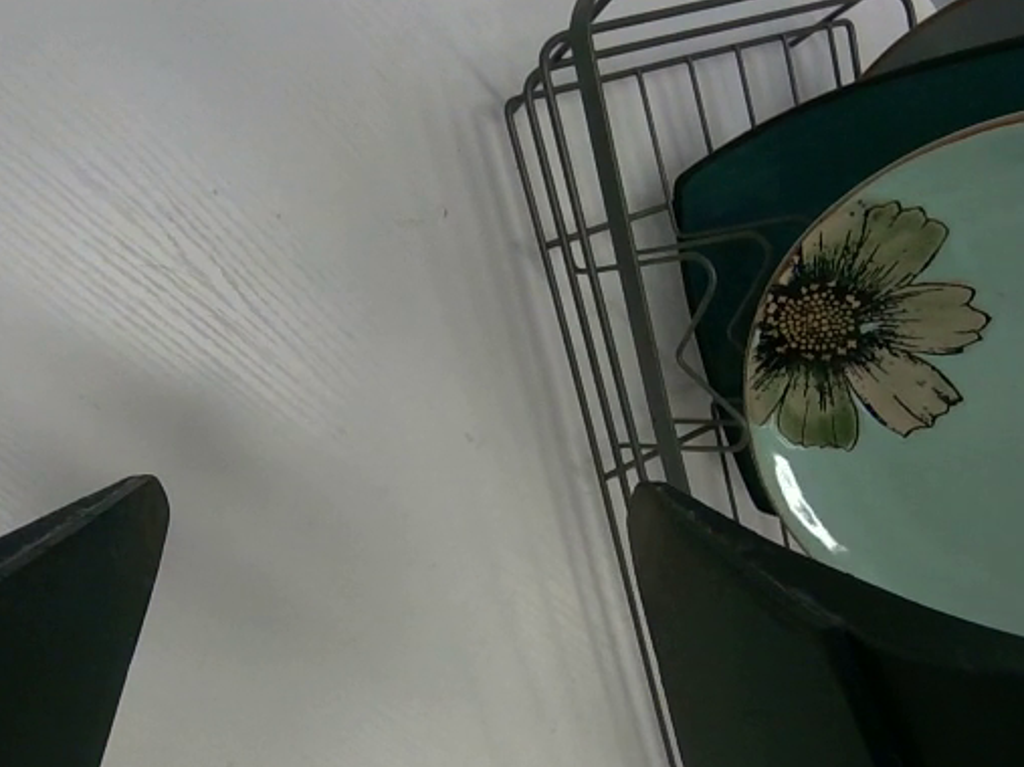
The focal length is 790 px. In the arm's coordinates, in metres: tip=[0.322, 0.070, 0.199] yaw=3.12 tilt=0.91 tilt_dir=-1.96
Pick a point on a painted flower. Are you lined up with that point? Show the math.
Painted flower: at (849, 327)
Spot straight below the gripper: (222, 419)
Gap right in the image: about 0.196 m
Gap up in the image: about 0.037 m
Image right, in the arm's axes = (cos(yaw), sin(yaw)) = (cos(3.12), sin(3.12)) = (-1.000, 0.022)
Image up, in the arm's axes = (-sin(yaw), cos(yaw)) = (-0.022, -1.000)
Move = gap right * image right + gap up * image up = 0.196 * (-1.000, 0.022) + 0.037 * (-0.022, -1.000) = (-0.197, -0.033) m
New position = tip + move = (0.322, 0.070) + (-0.197, -0.033) = (0.125, 0.037) m
Distance to move = sqrt((-0.197)^2 + (-0.033)^2) = 0.200 m
Lined up (within 0.02 m)? 0.200 >= 0.02, so no
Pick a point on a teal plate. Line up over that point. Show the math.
Teal plate: at (778, 176)
Spot straight below the gripper: (222, 419)
Gap right in the image: about 0.214 m
Gap up in the image: about 0.102 m
Image right, in the arm's axes = (cos(yaw), sin(yaw)) = (cos(3.12), sin(3.12)) = (-1.000, 0.022)
Image up, in the arm's axes = (-sin(yaw), cos(yaw)) = (-0.022, -1.000)
Move = gap right * image right + gap up * image up = 0.214 * (-1.000, 0.022) + 0.102 * (-0.022, -1.000) = (-0.216, -0.097) m
New position = tip + move = (0.322, 0.070) + (-0.216, -0.097) = (0.106, -0.027) m
Distance to move = sqrt((-0.216)^2 + (-0.097)^2) = 0.237 m
Lined up before moving (within 0.02 m)? 0.237 >= 0.02, so no
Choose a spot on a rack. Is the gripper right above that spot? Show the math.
Rack: at (643, 87)
Spot straight below the gripper: (222, 419)
Gap right in the image: about 0.189 m
Gap up in the image: about 0.151 m
Image right, in the arm's axes = (cos(yaw), sin(yaw)) = (cos(3.12), sin(3.12)) = (-1.000, 0.022)
Image up, in the arm's axes = (-sin(yaw), cos(yaw)) = (-0.022, -1.000)
Move = gap right * image right + gap up * image up = 0.189 * (-1.000, 0.022) + 0.151 * (-0.022, -1.000) = (-0.192, -0.147) m
New position = tip + move = (0.322, 0.070) + (-0.192, -0.147) = (0.130, -0.077) m
Distance to move = sqrt((-0.192)^2 + (-0.147)^2) = 0.242 m
Lined up (within 0.02 m)? 0.242 >= 0.02, so no
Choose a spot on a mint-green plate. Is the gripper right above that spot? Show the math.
Mint-green plate: at (911, 364)
Spot straight below the gripper: (222, 419)
Gap right in the image: about 0.210 m
Gap up in the image: about 0.025 m
Image right, in the arm's axes = (cos(yaw), sin(yaw)) = (cos(3.12), sin(3.12)) = (-1.000, 0.022)
Image up, in the arm's axes = (-sin(yaw), cos(yaw)) = (-0.022, -1.000)
Move = gap right * image right + gap up * image up = 0.210 * (-1.000, 0.022) + 0.025 * (-0.022, -1.000) = (-0.211, -0.020) m
New position = tip + move = (0.322, 0.070) + (-0.211, -0.020) = (0.111, 0.050) m
Distance to move = sqrt((-0.211)^2 + (-0.020)^2) = 0.212 m
Lined up (within 0.02 m)? 0.212 >= 0.02, so no
